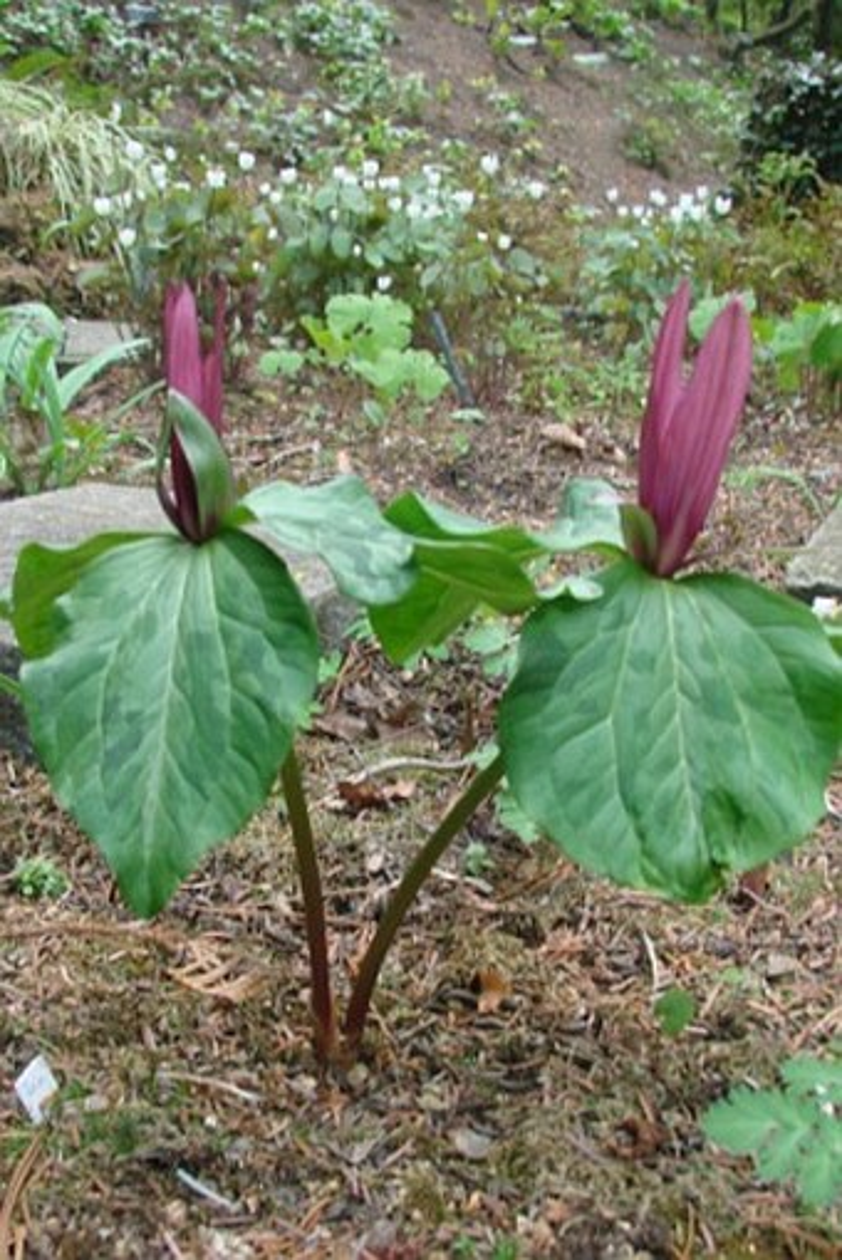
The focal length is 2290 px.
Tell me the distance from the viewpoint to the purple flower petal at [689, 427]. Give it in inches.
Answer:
From the look of it, the purple flower petal at [689, 427] is 29.6 inches from the camera.
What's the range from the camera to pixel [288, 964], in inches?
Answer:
Seen from the camera, pixel [288, 964] lies at a depth of 37.9 inches.
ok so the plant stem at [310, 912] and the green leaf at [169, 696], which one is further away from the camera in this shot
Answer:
From the camera's viewpoint, the farther of the plant stem at [310, 912] and the green leaf at [169, 696] is the plant stem.
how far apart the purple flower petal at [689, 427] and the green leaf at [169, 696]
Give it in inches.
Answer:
The Euclidean distance from the purple flower petal at [689, 427] to the green leaf at [169, 696] measures 7.5 inches.
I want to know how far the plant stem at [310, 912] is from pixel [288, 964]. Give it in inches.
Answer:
The real-world distance between the plant stem at [310, 912] and pixel [288, 964] is approximately 4.5 inches.
